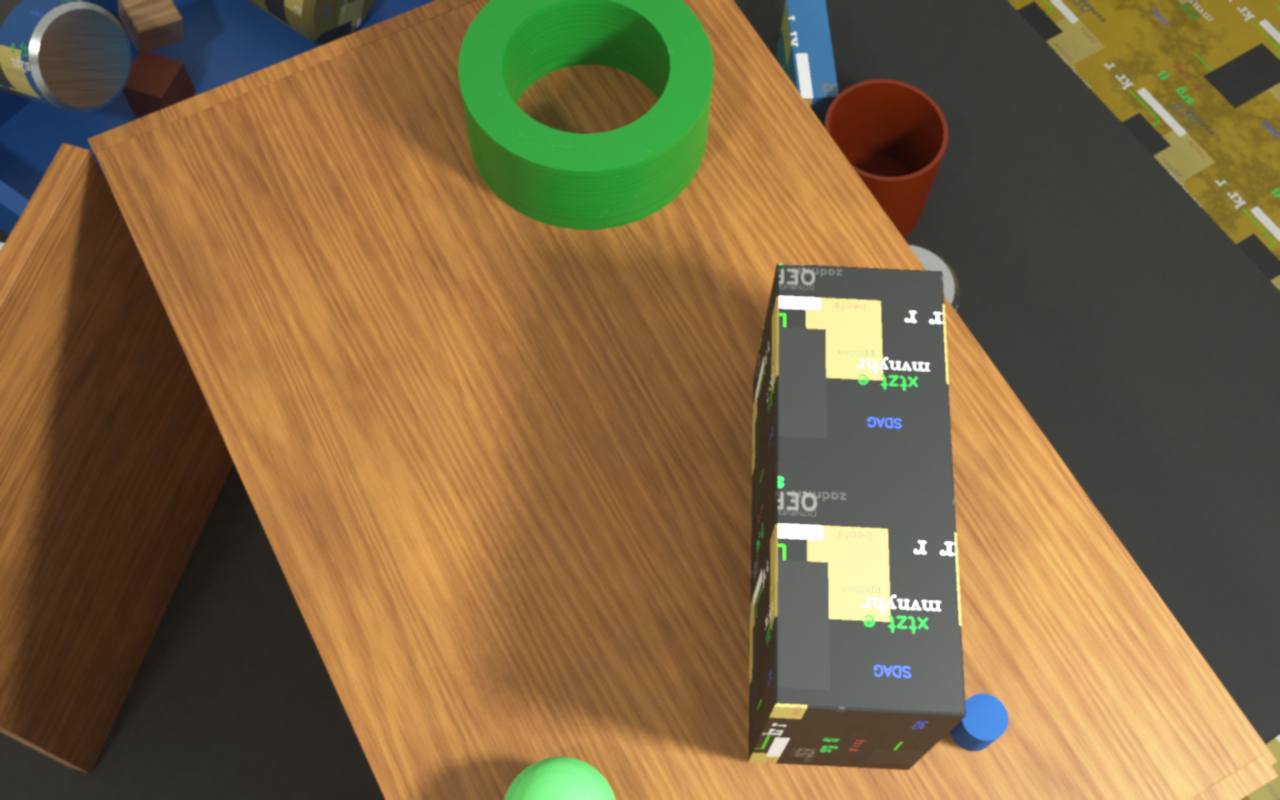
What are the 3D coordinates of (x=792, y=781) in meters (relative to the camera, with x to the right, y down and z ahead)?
(0.059, 0.149, 0.542)

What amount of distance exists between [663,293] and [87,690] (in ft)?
1.45

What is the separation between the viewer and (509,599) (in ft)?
1.87

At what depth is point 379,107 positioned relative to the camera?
674 mm

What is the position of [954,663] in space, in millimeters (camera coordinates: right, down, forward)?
(104, 87, 461)

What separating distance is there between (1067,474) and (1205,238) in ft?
1.70

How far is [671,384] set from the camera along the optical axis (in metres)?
0.61

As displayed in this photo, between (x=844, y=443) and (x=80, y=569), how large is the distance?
1.564 ft

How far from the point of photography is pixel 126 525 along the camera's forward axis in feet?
2.66

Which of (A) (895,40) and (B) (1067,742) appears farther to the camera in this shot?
(A) (895,40)

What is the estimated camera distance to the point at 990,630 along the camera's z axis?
569 mm

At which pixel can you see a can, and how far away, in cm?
(63, 53), 92.8 cm

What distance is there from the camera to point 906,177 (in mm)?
947

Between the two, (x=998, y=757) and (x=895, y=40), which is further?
(x=895, y=40)

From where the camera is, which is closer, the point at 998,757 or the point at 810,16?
the point at 998,757

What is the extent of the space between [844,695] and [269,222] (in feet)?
1.16

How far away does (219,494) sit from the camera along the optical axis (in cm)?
93.5

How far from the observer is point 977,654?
22.22 inches
